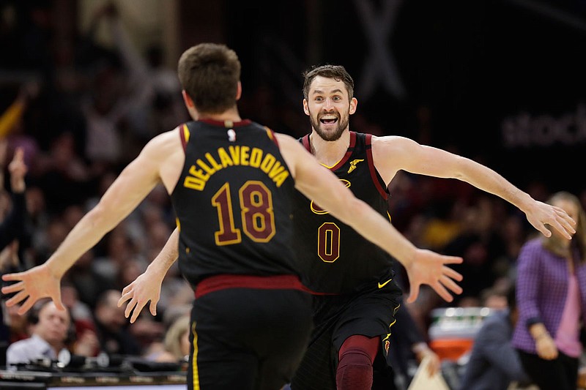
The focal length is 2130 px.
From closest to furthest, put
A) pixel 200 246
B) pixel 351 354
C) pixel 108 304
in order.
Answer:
1. pixel 200 246
2. pixel 351 354
3. pixel 108 304

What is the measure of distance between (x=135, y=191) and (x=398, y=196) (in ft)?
81.2

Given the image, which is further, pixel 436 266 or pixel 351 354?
pixel 351 354

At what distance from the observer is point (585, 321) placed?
1842cm

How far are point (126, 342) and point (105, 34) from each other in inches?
504

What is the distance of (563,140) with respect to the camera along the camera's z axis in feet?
111

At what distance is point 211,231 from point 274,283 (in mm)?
353

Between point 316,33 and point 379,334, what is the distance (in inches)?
959

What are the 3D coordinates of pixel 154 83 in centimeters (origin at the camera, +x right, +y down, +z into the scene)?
(-216, -173, 3316)

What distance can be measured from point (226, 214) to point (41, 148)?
69.3ft

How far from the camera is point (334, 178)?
9648 millimetres

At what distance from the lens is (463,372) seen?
22.6m

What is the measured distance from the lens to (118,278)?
83.8 ft

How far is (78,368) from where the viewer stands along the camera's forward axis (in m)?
15.8

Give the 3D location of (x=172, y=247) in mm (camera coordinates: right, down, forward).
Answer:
(-632, 277, 11156)

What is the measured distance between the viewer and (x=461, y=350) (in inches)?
967

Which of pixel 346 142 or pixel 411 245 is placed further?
pixel 346 142

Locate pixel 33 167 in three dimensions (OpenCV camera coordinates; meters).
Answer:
(-3.44, -0.36, 28.16)

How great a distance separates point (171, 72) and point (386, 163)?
21.2m

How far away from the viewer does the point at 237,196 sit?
9195mm

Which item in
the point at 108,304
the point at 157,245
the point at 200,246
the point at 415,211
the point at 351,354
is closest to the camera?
the point at 200,246

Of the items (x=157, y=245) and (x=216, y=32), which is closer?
(x=157, y=245)

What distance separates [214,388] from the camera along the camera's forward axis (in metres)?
8.98
